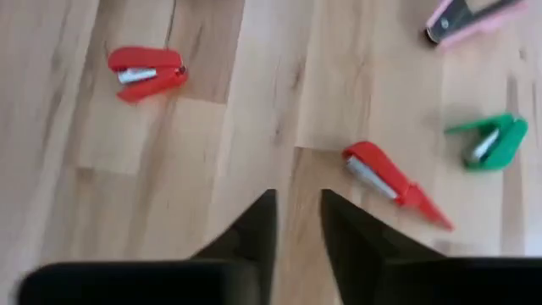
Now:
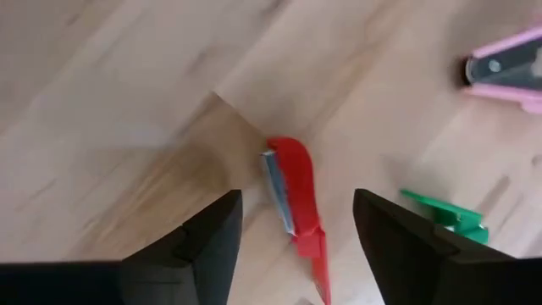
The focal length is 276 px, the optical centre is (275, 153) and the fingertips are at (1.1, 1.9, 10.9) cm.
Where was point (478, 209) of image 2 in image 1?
[508, 109]
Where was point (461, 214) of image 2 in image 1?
[497, 119]
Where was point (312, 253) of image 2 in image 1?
[419, 200]
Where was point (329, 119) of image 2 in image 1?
[368, 117]
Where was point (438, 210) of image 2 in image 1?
[480, 127]
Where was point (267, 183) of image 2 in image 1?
[361, 177]
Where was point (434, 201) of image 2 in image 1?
[471, 122]
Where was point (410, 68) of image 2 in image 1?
[394, 57]
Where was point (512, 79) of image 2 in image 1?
[462, 22]
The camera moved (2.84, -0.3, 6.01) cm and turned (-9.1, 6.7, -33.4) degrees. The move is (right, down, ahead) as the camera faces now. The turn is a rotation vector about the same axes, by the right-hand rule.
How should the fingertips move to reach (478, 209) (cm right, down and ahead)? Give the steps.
Same point in image 1: (508, 109)
Lens distortion: small, but the point shifts too little to triangulate reliably
Depth by eye ≈ 15.3 cm
Right of the camera ≈ 11.4 cm
Down from the camera ≈ 3.2 cm
Offset = (right, down, depth) - fingertips = (11.4, 3.2, 15.3) - (1.1, 1.9, 10.9) = (10.3, 1.3, 4.4) cm
If I closed now, would that point be between the fingertips? no
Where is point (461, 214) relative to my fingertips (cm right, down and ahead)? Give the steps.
Same point in image 1: (497, 119)
Lens distortion: small
Without the rotation = (497, 119) rotated by (9.1, -6.7, 33.4) degrees = (445, 191)
Disparity in y = 191 - 214 = -23 px
Pixels from centre = 191 - 153 = 38 px
Depth = (focal length * move down - pixels from centre * move ahead) / disparity = (276 * (-0.3) - 38 * 6.01) / (-23) = (-82.8 - 228.38) / (-23) = -311.18 / (-23) = 13.5 cm
Right of the camera ≈ 9.3 cm
Down from the camera ≈ 3.1 cm
Offset = (right, down, depth) - fingertips = (9.3, 3.1, 13.5) - (1.1, 1.9, 10.9) = (8.2, 1.2, 2.6) cm
If I closed now, would that point be between the fingertips? no
